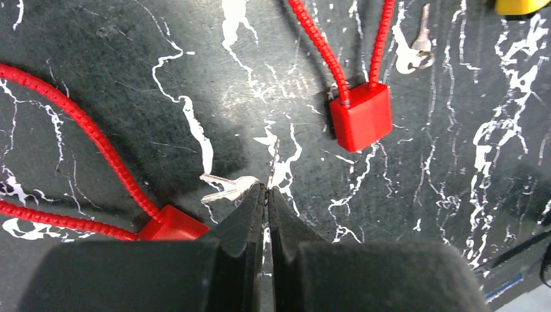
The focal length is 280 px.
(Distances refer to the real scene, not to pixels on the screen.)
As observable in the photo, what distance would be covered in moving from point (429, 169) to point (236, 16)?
19.6cm

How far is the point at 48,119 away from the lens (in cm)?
12.4

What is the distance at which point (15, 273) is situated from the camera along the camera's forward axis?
0.149 m

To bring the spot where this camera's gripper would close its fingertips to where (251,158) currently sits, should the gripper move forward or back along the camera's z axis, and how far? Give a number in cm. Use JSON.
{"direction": "forward", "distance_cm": 2.0}

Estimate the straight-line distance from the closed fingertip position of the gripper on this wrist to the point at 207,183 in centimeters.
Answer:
3.9

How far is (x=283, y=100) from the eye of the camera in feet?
0.526

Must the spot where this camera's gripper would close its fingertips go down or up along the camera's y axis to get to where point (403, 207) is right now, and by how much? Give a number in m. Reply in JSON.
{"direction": "down", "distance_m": 0.025}

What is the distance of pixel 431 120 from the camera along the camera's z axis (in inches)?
8.26

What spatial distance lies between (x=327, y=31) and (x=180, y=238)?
0.137 m

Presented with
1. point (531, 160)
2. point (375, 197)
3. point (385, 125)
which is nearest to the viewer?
point (385, 125)

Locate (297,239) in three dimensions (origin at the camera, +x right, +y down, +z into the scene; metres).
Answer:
(0.008, 0.023, 0.079)

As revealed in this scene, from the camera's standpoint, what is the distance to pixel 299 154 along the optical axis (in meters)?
0.180

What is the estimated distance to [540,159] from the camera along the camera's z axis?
11.48 inches

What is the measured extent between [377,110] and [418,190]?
11.6cm

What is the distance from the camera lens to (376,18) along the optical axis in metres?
0.159

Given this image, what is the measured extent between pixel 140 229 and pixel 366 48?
0.170m

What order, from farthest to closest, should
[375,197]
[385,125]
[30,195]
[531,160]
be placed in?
[531,160]
[375,197]
[385,125]
[30,195]

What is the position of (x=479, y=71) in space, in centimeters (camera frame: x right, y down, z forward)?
(15.5, -6.5, 20.5)

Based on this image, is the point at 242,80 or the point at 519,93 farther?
the point at 519,93

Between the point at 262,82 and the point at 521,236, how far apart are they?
1.355ft

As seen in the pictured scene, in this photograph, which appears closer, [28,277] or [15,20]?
[15,20]

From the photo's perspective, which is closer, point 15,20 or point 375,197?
point 15,20

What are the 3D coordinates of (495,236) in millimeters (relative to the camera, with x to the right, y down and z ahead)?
(270, 94, 333)

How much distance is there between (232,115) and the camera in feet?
0.504

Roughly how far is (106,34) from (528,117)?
334 mm

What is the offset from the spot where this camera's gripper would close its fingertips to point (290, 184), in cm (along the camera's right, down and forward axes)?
(1.6, -0.1, 3.9)

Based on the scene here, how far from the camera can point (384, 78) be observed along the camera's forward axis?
0.584 ft
